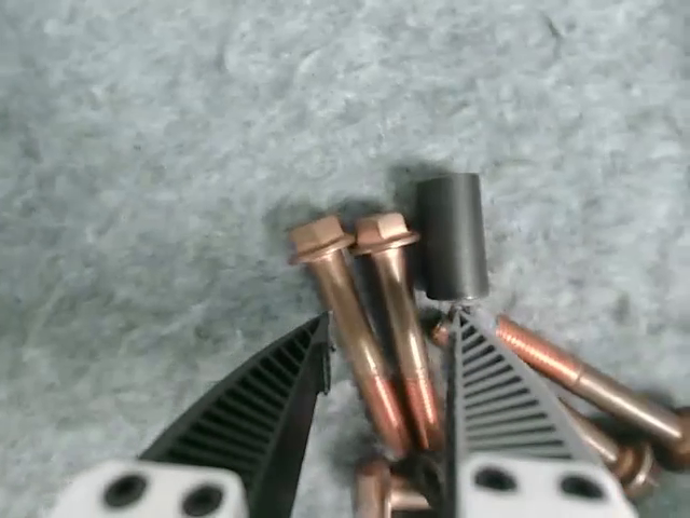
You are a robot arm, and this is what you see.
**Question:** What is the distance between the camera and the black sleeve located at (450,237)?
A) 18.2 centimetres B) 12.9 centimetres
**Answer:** B)

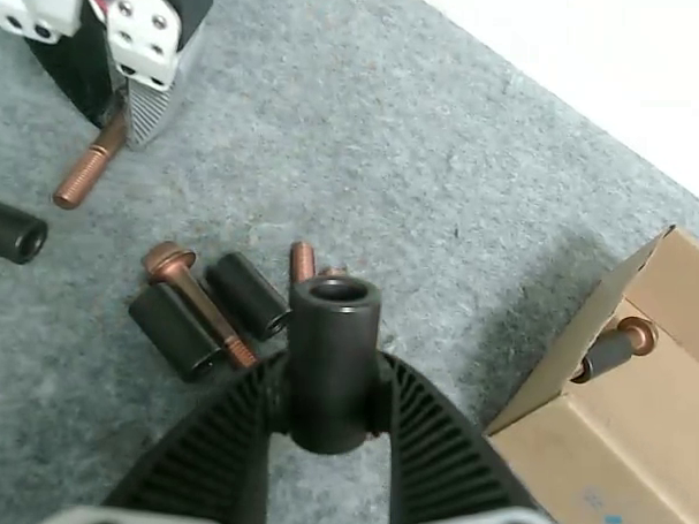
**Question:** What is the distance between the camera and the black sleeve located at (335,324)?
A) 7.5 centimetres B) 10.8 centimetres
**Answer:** B)

